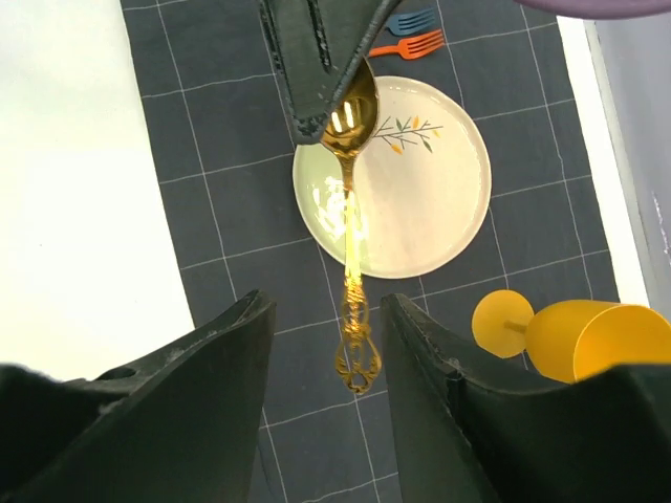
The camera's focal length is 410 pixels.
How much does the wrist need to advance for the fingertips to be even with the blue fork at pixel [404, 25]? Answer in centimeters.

38.6 cm

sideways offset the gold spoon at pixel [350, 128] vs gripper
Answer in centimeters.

Right 1.1 cm

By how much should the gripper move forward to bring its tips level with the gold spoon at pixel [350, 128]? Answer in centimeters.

9.2 cm

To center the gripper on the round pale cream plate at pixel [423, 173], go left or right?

Right

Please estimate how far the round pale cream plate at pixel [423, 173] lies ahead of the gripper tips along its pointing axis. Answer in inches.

10.2 in

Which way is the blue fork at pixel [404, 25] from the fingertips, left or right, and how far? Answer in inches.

Right 3.1 in

